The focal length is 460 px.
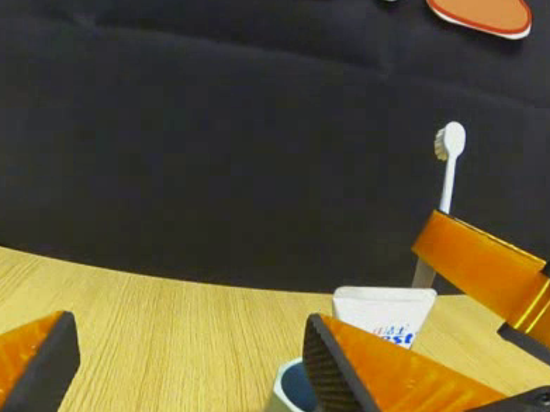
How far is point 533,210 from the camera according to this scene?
631mm

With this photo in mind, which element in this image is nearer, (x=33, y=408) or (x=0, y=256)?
(x=33, y=408)

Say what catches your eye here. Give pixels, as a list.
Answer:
- toothpaste tube (383, 312)

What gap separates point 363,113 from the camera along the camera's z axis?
56.8cm

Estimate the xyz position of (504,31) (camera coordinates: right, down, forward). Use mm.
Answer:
(322, -251, 532)

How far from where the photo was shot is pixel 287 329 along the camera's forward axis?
0.534m

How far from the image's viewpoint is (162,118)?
55.2cm

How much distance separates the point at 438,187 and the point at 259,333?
313 millimetres

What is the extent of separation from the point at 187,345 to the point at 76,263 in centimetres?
24.4

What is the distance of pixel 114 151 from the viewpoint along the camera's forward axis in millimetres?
562

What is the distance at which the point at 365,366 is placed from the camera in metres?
0.124

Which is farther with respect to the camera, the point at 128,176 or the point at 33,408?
the point at 128,176

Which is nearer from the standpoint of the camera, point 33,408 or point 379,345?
point 33,408

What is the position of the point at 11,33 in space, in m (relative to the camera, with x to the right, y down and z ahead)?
(-0.345, -0.257, 0.503)

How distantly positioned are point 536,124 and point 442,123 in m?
0.168

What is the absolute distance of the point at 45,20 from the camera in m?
0.501

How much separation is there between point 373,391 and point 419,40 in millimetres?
544

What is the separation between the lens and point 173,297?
568 millimetres
